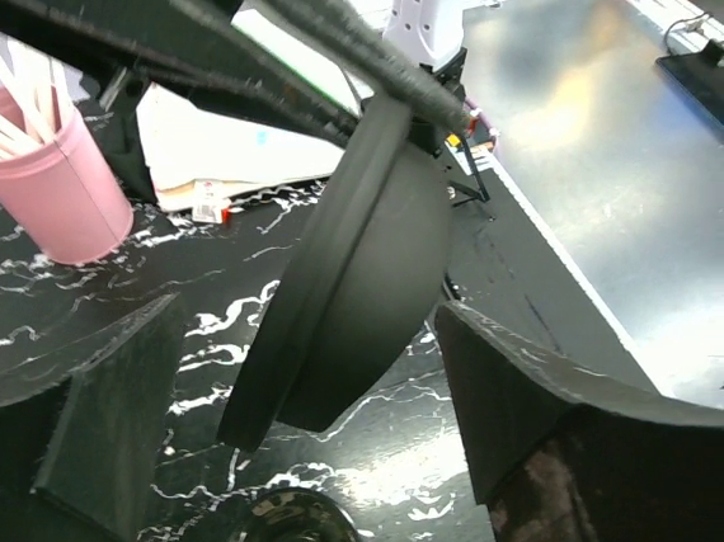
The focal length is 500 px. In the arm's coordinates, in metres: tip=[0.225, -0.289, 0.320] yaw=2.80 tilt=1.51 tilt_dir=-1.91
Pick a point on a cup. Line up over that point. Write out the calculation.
Cup: pixel (59, 189)
Going straight down, the gripper lands at: (335, 500)
Offset right in the image ≈ -0.245 m
Offset up in the image ≈ 0.236 m
Image right, in the arm's axes = (cos(yaw), sin(yaw)) = (cos(2.80), sin(2.80)) = (-0.942, 0.335)
Image up, in the arm's axes = (-sin(yaw), cos(yaw)) = (-0.335, -0.942)
Move = offset right · image right + offset up · image up = -0.245 · (-0.942, 0.335) + 0.236 · (-0.335, -0.942) = (0.152, -0.304) m
Target = tip + move = (0.225, -0.289) + (0.152, -0.304) = (0.377, -0.593) m
Length of the move = √(0.152² + (-0.304)²) = 0.340 m
Lined up already (within 0.02 m)? 0.340 ≥ 0.02, so no
